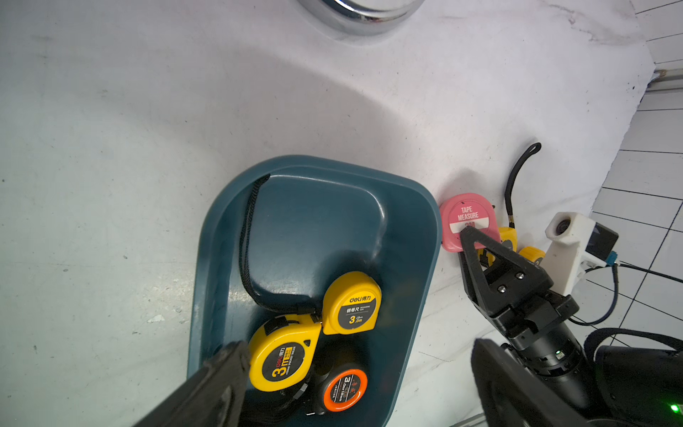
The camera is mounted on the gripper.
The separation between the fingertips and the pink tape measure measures 21.9 centimetres.
